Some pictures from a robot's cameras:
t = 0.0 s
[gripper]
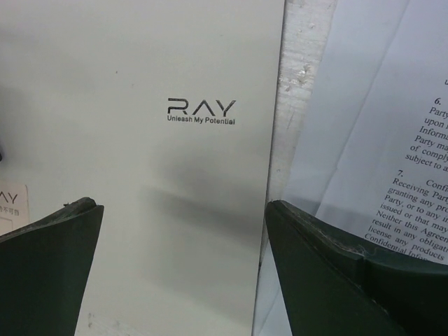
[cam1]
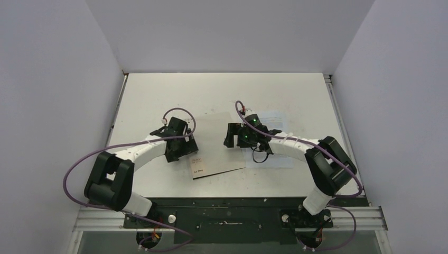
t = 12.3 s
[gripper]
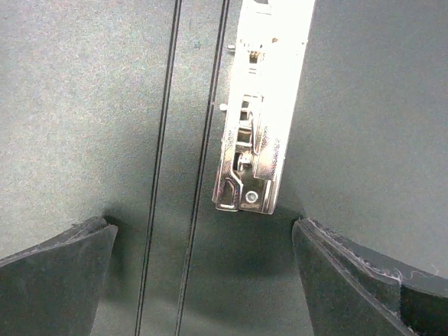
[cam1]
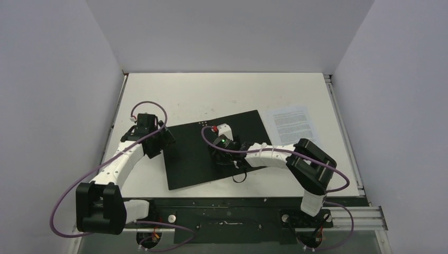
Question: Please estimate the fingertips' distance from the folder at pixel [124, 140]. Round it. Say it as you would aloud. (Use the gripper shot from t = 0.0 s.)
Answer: three inches

